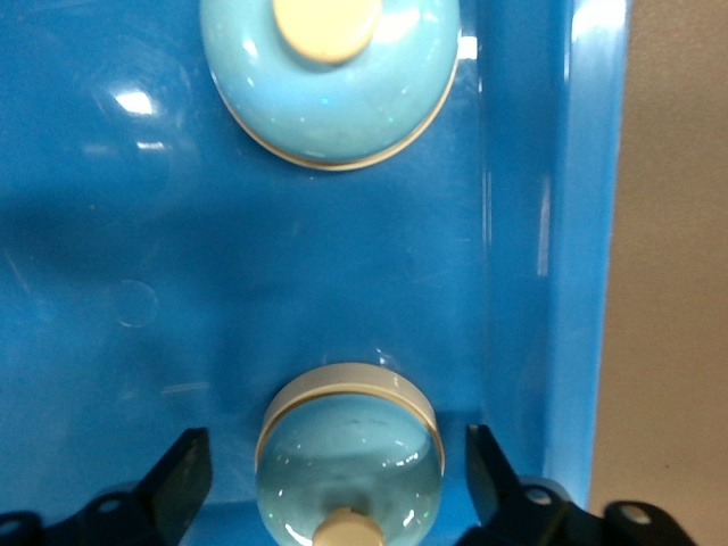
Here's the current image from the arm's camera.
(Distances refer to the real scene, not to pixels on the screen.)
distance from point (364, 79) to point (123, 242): 4 inches
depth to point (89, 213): 5 inches
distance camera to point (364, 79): 3 inches
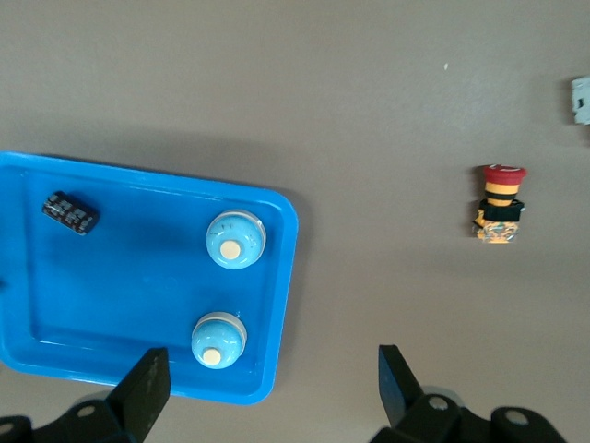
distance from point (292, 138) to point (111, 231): 9 inches
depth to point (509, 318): 16 inches
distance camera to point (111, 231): 16 inches
